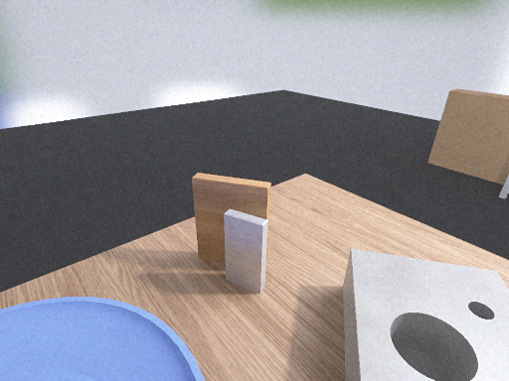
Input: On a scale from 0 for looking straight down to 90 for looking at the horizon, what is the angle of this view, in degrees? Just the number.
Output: 62
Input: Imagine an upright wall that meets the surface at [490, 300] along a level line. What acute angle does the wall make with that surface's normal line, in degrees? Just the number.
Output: 0
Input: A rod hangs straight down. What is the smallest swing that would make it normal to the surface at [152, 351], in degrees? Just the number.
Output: 24
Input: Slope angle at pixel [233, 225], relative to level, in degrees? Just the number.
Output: 90
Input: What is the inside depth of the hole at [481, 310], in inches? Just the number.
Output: 0.4
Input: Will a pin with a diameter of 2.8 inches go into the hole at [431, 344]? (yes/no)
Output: No.
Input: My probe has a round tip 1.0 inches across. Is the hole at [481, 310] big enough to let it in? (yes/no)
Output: No.
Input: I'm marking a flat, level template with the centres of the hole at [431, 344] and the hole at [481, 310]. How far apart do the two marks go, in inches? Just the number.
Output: 2.2
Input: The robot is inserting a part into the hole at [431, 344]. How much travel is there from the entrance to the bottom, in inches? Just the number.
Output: 1.5
